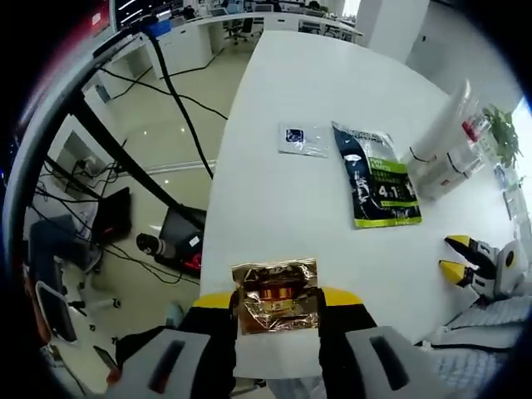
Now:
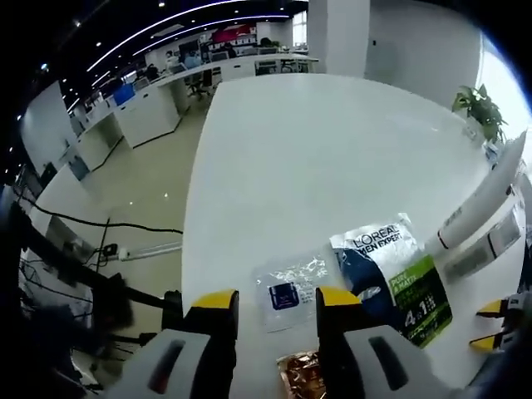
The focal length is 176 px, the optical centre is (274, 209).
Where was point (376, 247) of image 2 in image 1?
[362, 138]
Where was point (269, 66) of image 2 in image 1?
[313, 27]
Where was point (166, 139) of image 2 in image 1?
[196, 73]
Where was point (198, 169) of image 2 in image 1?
[247, 77]
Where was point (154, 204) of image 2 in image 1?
[175, 128]
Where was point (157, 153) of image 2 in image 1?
[185, 85]
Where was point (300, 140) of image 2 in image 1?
[325, 78]
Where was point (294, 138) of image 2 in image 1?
[321, 76]
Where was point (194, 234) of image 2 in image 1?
[241, 106]
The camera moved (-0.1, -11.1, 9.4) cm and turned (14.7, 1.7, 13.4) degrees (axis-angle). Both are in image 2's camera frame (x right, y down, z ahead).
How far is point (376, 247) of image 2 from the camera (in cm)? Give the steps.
Match in image 1: (362, 138)
Lens distortion: too large to triangulate
Estimated depth ~ 15.4 cm
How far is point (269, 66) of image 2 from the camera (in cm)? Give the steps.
Match in image 1: (313, 27)
Lens distortion: too large to triangulate
Estimated depth ~ 243.7 cm
